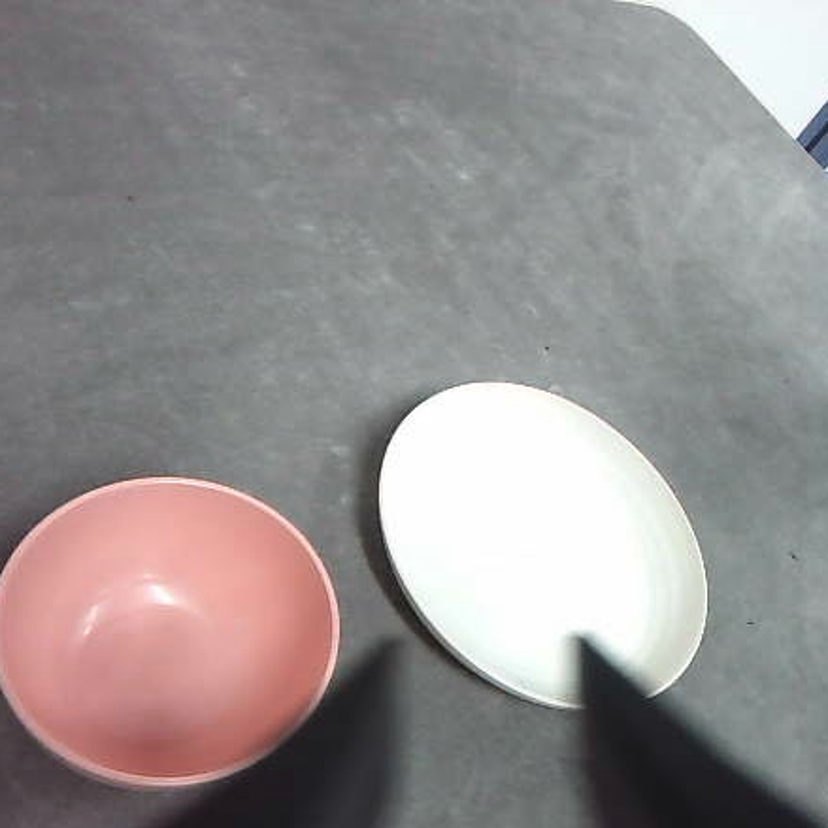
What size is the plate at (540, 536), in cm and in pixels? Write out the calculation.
True size ~ 19.7 cm
Opposite edges: (413, 411), (668, 686)
Apparent size = sqrt((668 - 413)**2 + (686 - 411)**2) = 375 px
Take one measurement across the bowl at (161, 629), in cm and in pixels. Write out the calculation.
True size ~ 11.6 cm
Opposite edges: (164, 478), (164, 787)
Apparent size = 787 - 478 = 309 px
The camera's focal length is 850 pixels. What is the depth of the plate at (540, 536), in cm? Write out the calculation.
Depth = focal length * true size / apparent size = 850 * 19.7 / 375 = 44.7 cm
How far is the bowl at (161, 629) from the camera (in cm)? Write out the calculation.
Depth = focal length * true size / apparent size = 850 * 11.6 / 309 = 31.9 cm
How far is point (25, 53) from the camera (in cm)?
52.5
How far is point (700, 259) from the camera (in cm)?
76.3
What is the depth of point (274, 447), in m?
0.441
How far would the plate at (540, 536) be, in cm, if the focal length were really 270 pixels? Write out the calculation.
Depth = focal length * true size / apparent size = 270 * 19.7 / 375 = 14.2 cm
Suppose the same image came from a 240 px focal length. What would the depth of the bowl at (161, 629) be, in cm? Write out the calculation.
Depth = focal length * true size / apparent size = 240 * 11.6 / 309 = 9.0 cm
